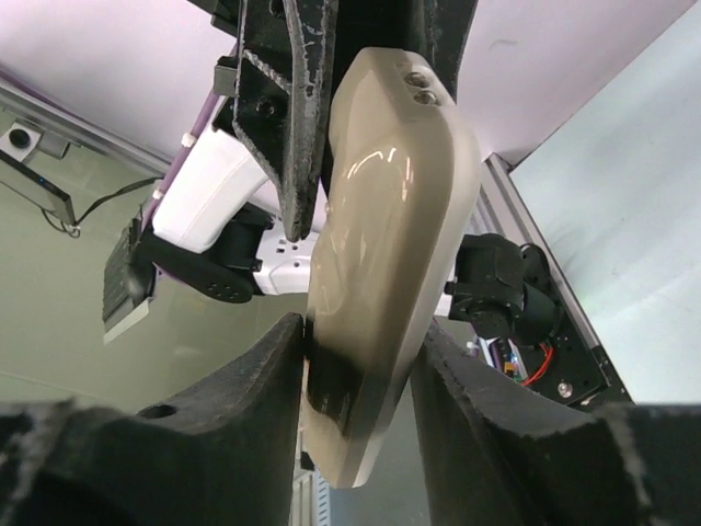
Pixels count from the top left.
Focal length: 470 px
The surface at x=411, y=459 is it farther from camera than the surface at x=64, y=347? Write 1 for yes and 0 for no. 0
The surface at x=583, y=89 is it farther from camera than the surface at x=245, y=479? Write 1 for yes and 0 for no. 1
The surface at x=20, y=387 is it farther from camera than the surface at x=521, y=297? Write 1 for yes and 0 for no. 1
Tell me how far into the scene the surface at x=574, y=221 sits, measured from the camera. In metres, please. 0.547 m
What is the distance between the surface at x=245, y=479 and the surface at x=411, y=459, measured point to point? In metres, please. 0.591 m
